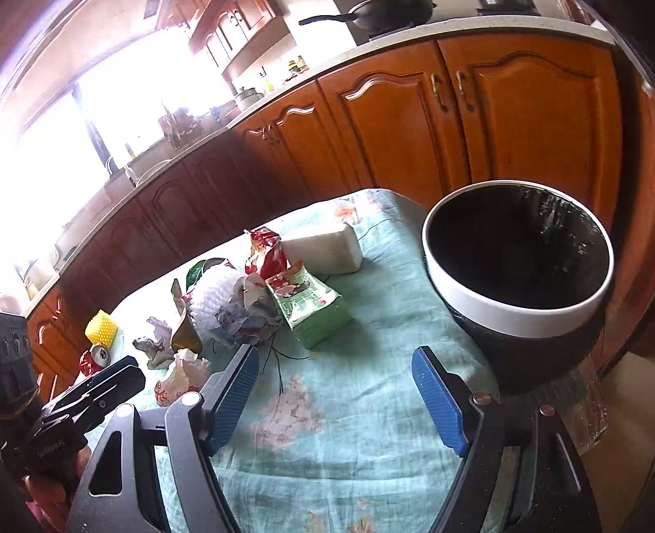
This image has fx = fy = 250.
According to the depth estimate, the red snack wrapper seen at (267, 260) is 259 millimeters from the camera.
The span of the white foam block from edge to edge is 53 millimeters.
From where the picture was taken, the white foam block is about 246 millimeters away.
